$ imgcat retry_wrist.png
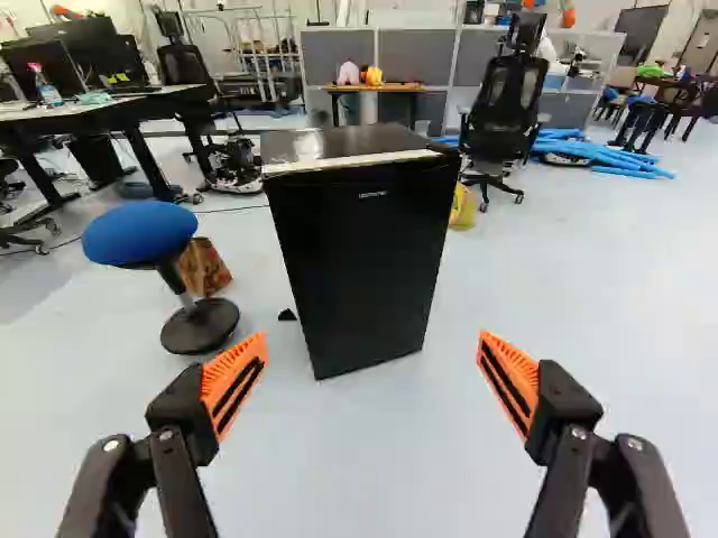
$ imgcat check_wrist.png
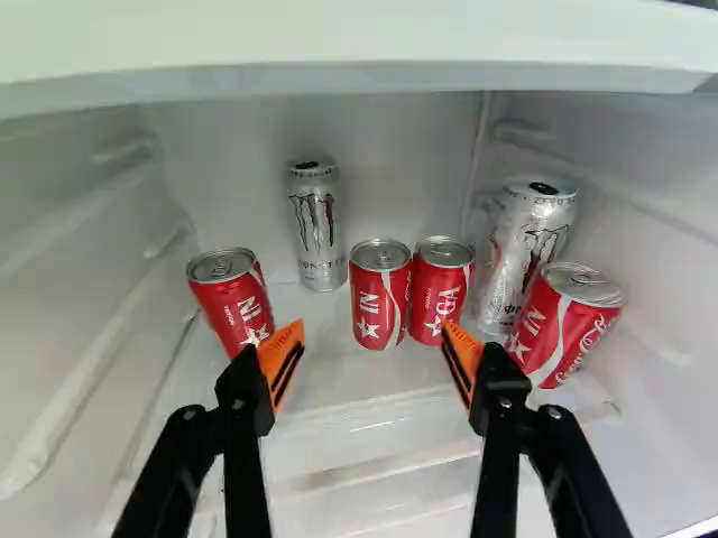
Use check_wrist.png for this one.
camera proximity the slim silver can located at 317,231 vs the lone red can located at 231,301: lone red can
